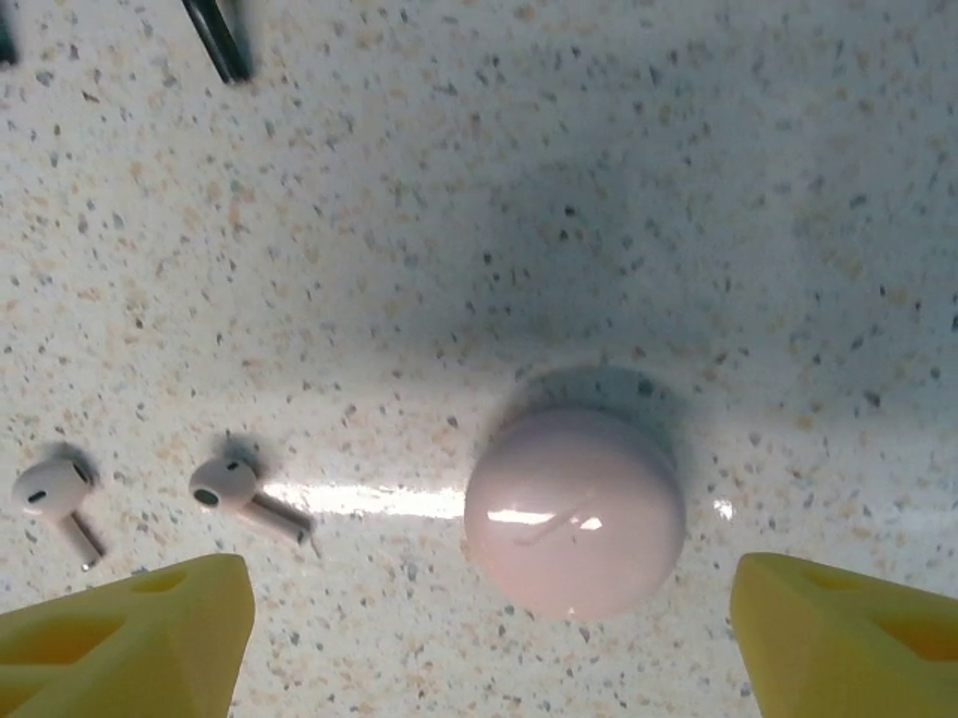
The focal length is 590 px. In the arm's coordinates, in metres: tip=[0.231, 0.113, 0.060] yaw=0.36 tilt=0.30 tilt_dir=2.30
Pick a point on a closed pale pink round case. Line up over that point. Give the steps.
Closed pale pink round case: at (577, 513)
Going straight down, the gripper lands at: (507, 489)
Offset right in the image ~ 0.015 m
Offset up in the image ~ -0.005 m
Image right, in the arm's axes = (cos(yaw), sin(yaw)) = (cos(0.36), sin(0.36)) = (0.936, 0.352)
Image up, in the arm's axes = (-sin(yaw), cos(yaw)) = (-0.352, 0.936)
Move = offset right * image right + offset up * image up = 0.015 * (0.936, 0.352) + (-0.005) * (-0.352, 0.936) = (0.016, 0.001) m
Goal = tip + move = (0.231, 0.113) + (0.016, 0.001) = (0.247, 0.114) m
Distance to move = sqrt(0.016**2 + 0.001**2) = 0.016 m
Lined up before moving (within 0.02 m)? 0.016 < 0.02, so yes
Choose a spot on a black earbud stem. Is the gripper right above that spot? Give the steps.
Black earbud stem: at (222, 38)
Going straight down, the gripper lands at: (507, 489)
Offset right in the image ~ -0.060 m
Offset up in the image ~ 0.099 m
Image right, in the arm's axes = (cos(yaw), sin(yaw)) = (cos(0.36), sin(0.36)) = (0.936, 0.352)
Image up, in the arm's axes = (-sin(yaw), cos(yaw)) = (-0.352, 0.936)
Move = offset right * image right + offset up * image up = -0.060 * (0.936, 0.352) + 0.099 * (-0.352, 0.936) = (-0.091, 0.072) m
Goal = tip + move = (0.231, 0.113) + (-0.091, 0.072) = (0.140, 0.185) m
Distance to move = sqrt((-0.091)**2 + 0.072**2) = 0.116 m
Lined up (within 0.02 m)? 0.116 >= 0.02, so no
